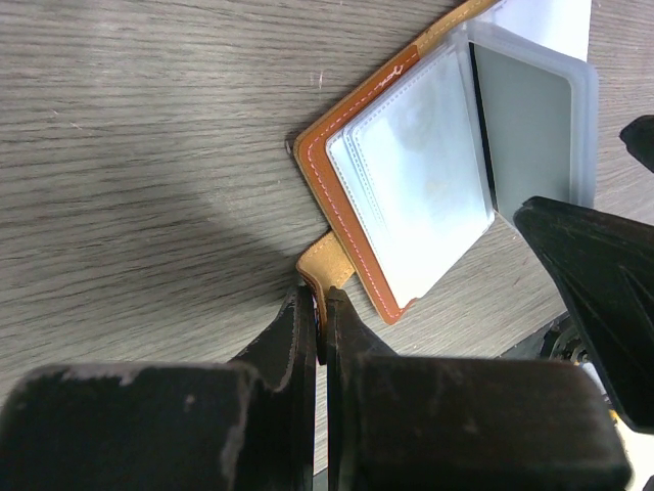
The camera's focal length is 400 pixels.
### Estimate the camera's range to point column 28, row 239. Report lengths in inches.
Point column 28, row 239 sits about 3.6 in away.

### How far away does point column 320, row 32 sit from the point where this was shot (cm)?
Close to 11.6 cm.

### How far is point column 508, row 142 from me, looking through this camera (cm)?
The camera is 15.6 cm from point column 508, row 142.

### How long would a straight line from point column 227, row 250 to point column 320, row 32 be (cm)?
Roughly 7.1 cm in a straight line.

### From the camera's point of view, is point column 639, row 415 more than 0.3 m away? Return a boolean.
False

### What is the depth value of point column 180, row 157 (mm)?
It's about 106 mm away.

